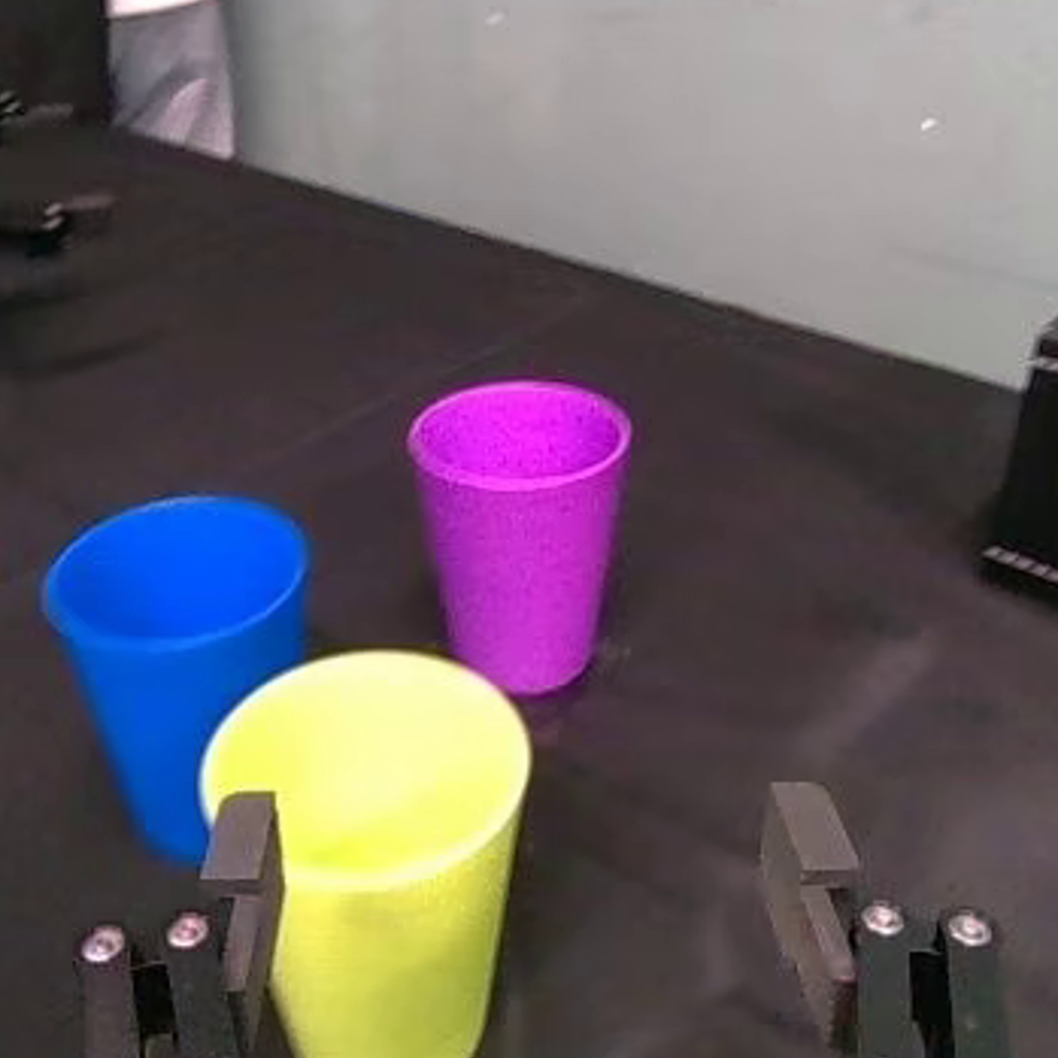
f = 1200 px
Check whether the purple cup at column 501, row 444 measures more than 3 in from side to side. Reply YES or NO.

NO.

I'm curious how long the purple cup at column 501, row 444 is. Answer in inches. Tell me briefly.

It comes to about 3.9 in.

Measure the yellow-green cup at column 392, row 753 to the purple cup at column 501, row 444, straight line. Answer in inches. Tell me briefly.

About 5.8 in, straight-line.

